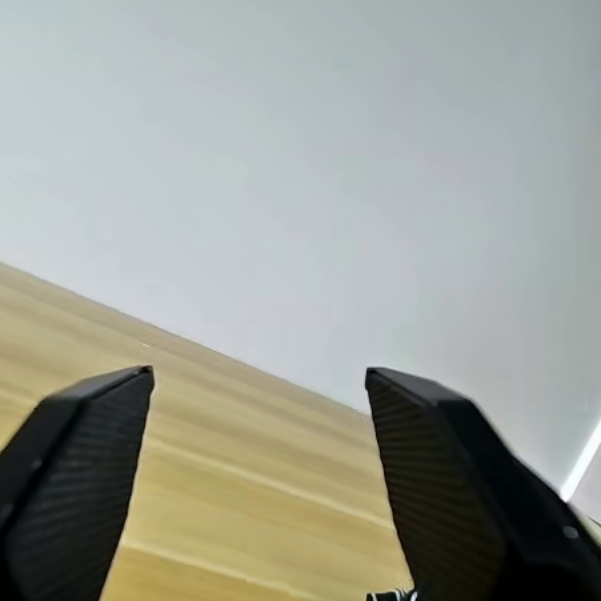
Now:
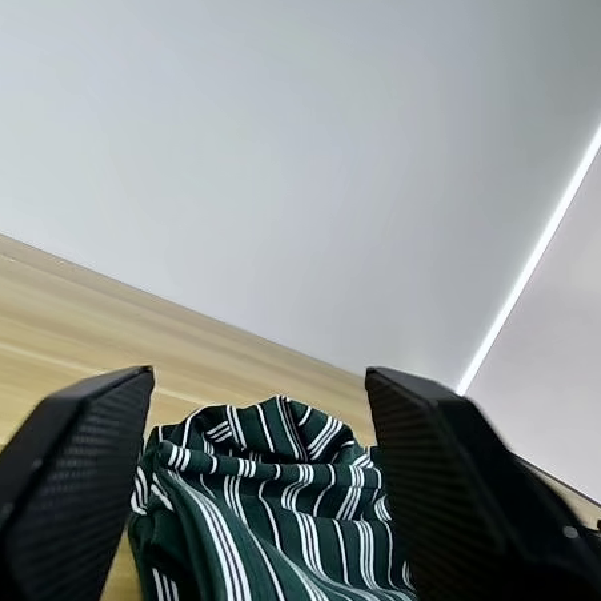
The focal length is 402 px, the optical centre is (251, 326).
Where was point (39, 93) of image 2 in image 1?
[173, 219]
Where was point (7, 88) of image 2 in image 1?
[148, 217]
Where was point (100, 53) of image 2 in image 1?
[225, 184]
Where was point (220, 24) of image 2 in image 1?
[328, 151]
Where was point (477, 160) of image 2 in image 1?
[583, 248]
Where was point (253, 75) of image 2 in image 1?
[356, 189]
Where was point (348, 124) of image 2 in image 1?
[446, 224]
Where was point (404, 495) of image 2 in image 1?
on the gripper
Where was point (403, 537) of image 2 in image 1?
on the gripper
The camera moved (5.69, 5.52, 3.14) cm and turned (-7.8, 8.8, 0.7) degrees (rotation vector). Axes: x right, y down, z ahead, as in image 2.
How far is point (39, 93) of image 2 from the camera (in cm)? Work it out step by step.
In image 1: (173, 219)
Lens distortion: small
With the camera's turn undone = (173, 219) rotated by (7.8, -8.8, -0.7) degrees = (99, 153)
Disparity in x = 99 − 39 = 60 px
Pixels from centre = 99 − 251 = -152 px
Depth = (focal length × move right − pixels from centre × move ahead) / disparity = (402 × 5.69 − (-152) × 3.14) / 60 = (2287.38 − (-477.28)) / 60 = 2764.66 / 60 = 46.1 cm
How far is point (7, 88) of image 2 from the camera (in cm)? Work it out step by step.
In image 1: (148, 217)
Lens distortion: small
With the camera's turn undone = (148, 217) rotated by (7.8, -8.8, -0.7) degrees = (70, 149)
Disparity in x = 70 − 7 = 63 px
Pixels from centre = 70 − 251 = -181 px
Depth = (focal length × move right − pixels from centre × move ahead) / disparity = (402 × 5.69 − (-181) × 3.14) / 63 = (2287.38 − (-568.34)) / 63 = 2855.72 / 63 = 45.3 cm
